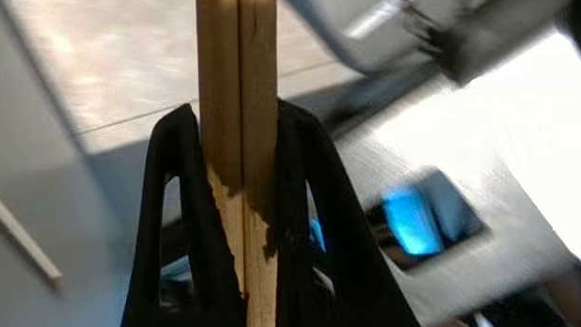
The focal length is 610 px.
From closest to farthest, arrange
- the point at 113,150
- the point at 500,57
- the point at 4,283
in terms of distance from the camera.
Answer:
the point at 500,57, the point at 4,283, the point at 113,150

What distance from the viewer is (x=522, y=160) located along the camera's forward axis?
31.4cm

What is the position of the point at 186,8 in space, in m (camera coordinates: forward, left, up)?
(0.968, 0.169, 0.250)

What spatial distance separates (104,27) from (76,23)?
1.79 inches

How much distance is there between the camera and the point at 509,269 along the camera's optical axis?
1.186 feet

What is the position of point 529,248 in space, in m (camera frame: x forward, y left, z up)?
(0.352, -0.126, -0.046)

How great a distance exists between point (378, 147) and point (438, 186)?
4.0cm

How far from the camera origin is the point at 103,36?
947 mm

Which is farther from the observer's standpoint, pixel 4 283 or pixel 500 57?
pixel 4 283

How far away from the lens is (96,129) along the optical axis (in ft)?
3.574

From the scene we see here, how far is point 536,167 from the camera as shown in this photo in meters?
0.317

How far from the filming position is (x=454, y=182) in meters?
0.330

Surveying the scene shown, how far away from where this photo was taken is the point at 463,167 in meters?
0.324

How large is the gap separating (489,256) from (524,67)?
0.381 ft

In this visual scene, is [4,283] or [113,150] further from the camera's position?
[113,150]

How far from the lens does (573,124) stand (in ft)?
1.002

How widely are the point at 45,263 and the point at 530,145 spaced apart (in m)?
0.549

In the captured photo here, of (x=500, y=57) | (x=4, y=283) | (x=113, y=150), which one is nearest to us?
(x=500, y=57)

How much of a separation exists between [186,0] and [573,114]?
2.480ft

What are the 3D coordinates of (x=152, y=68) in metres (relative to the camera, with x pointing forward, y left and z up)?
(1.033, 0.240, 0.166)

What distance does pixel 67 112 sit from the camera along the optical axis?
1.035m

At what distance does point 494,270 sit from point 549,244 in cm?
3.2

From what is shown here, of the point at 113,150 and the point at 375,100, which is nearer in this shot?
the point at 375,100
